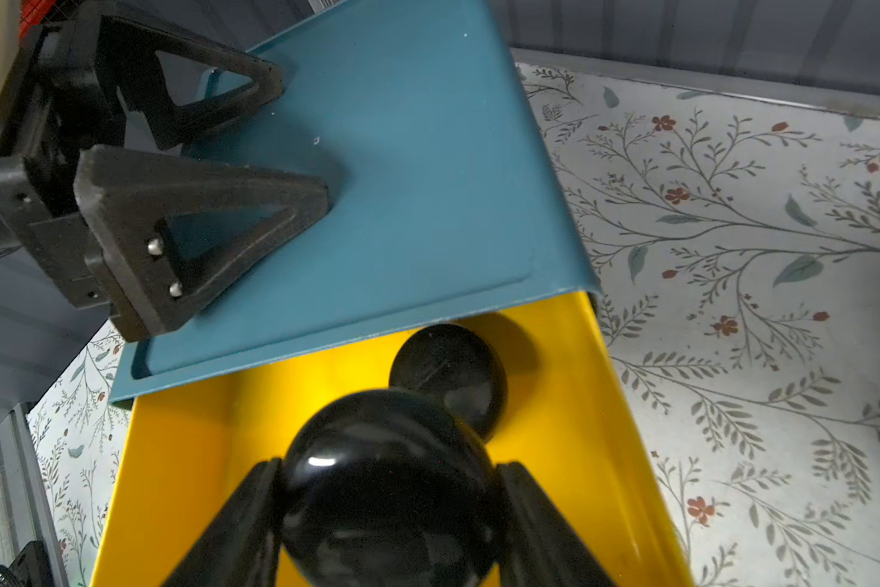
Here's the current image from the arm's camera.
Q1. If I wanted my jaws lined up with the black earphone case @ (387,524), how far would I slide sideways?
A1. 2 millimetres left

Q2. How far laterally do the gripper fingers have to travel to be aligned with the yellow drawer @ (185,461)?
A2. 96 millimetres left

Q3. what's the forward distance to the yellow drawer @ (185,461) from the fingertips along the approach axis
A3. approx. 60 millimetres

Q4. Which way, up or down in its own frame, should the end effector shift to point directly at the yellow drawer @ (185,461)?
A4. down

